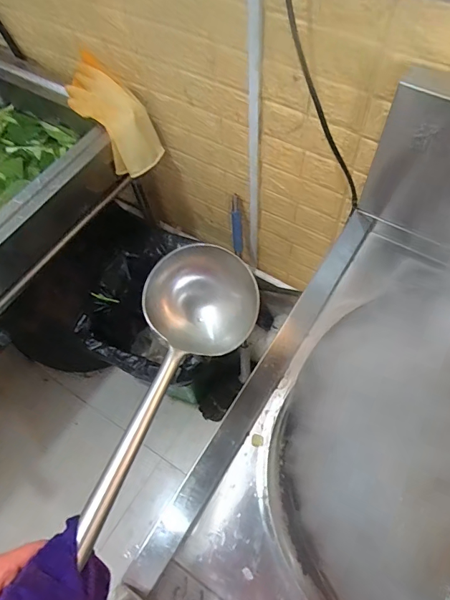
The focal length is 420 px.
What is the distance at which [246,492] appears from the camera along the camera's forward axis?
0.581m

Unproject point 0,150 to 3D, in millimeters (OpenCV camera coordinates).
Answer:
(-550, -367, 1026)

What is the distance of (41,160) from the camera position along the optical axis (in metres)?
0.991

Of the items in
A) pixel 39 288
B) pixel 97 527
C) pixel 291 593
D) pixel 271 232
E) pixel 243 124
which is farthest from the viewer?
pixel 39 288

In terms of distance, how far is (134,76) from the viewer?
87.8 centimetres

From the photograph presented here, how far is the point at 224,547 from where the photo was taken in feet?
1.820

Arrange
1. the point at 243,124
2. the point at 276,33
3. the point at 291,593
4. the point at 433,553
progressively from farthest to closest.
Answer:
the point at 243,124
the point at 276,33
the point at 291,593
the point at 433,553

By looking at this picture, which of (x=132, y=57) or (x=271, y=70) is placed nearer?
(x=271, y=70)

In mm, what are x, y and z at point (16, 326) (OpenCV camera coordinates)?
(-652, 82, 1312)

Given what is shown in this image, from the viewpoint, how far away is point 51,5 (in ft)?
2.788

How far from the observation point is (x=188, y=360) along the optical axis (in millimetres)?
973

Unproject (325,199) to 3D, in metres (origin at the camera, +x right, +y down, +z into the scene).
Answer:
(0.209, -0.209, 0.870)

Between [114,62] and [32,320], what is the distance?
81.6 cm

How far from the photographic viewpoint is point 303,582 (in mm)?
518

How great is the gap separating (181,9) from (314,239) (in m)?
0.529

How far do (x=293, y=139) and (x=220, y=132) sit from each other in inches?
6.31

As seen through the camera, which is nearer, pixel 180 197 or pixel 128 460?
pixel 128 460

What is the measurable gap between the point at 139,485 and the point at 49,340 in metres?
0.545

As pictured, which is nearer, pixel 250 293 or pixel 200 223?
pixel 250 293

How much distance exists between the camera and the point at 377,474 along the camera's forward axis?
44.2 cm

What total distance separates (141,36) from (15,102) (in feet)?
1.280

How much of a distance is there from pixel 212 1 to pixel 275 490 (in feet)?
2.449

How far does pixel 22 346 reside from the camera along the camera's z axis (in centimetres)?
134.2
